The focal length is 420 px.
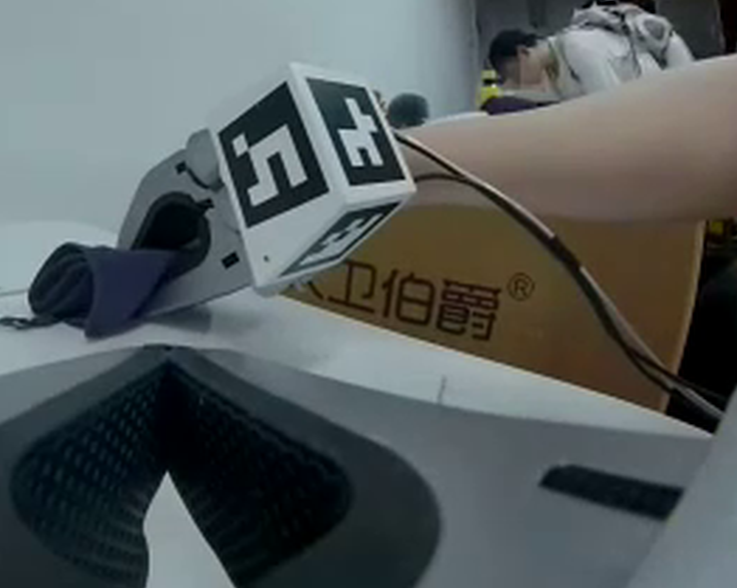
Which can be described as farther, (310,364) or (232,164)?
(310,364)

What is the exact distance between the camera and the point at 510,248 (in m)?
0.594

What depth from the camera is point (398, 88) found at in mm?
1723

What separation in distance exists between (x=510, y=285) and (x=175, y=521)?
53.0 centimetres

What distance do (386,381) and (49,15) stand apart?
625 millimetres

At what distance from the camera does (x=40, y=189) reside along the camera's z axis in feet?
1.552

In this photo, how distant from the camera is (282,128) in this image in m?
0.167

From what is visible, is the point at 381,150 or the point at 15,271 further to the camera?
the point at 15,271

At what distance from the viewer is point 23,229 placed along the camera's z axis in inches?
14.01

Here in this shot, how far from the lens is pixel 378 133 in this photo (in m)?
0.196

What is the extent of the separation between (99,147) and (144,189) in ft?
1.422

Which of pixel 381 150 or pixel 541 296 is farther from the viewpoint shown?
pixel 541 296

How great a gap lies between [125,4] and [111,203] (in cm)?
35.3

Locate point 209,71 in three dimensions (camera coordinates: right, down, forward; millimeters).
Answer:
(-290, -435, 726)

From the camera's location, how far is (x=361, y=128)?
18.5 cm

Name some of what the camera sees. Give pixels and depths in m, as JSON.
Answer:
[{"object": "cloth", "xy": [91, 285], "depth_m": 0.212}]

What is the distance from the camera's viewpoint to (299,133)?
164 millimetres

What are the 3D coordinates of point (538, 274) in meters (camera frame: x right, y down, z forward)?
(0.215, -0.017, 0.587)
